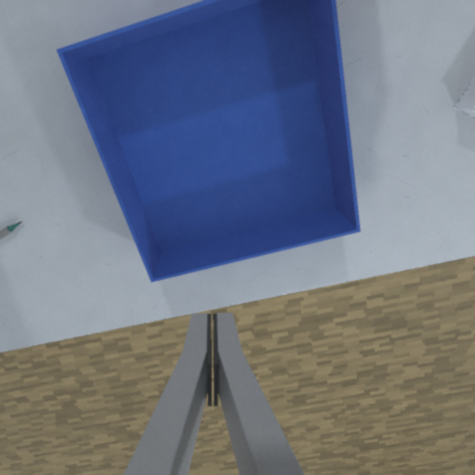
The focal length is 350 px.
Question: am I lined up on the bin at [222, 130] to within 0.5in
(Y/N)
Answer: N

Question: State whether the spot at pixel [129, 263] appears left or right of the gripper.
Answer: left

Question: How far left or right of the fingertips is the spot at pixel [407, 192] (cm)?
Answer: right by 24.5

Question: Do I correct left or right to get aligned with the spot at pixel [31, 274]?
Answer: left

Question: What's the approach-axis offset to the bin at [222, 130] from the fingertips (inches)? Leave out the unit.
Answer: 12.1

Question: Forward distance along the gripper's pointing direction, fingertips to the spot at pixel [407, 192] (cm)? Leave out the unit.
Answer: 30.7

